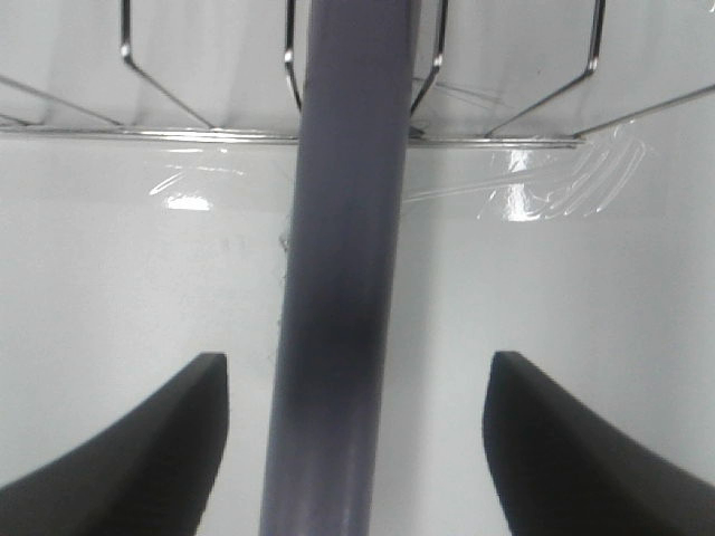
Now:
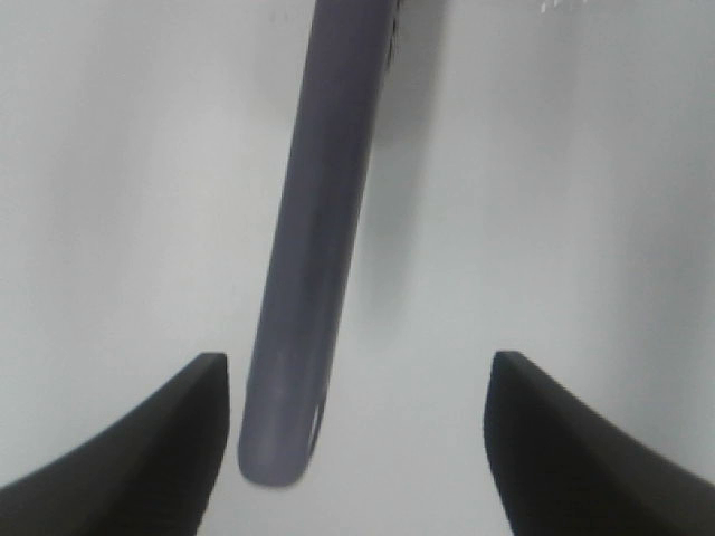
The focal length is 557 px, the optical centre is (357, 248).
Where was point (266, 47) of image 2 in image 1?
[221, 272]
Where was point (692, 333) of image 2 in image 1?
out of view
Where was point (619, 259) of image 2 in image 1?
hidden
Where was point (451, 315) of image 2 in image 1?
out of view
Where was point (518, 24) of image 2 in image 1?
[526, 231]
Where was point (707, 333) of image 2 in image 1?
out of view
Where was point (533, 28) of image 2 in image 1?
[544, 236]
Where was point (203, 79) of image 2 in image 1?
[145, 315]
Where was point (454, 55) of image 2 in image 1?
[450, 270]
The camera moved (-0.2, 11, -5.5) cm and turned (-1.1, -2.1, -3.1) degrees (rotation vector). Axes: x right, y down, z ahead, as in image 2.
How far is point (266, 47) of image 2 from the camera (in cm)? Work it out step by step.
Same point in image 1: (221, 272)
Lens distortion: small
Corrected for the turn = (221, 272) rotated by (1.1, 2.1, 3.1) degrees = (242, 254)
Parallax in y = 254 - 47 = 207 px
Pixels from centre = 254 - 248 = 6 px
Depth = (focal length * move down - pixels from centre * move ahead) / parallax = (557 * 11 - 6 * (-5.5)) / 207 = (6127 - (-33)) / 207 = 6160 / 207 = 29.8 cm
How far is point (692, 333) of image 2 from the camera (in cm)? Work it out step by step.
Same point in image 1: out of view, so can't triangulate
Depth by eye ≈ 31.5 cm
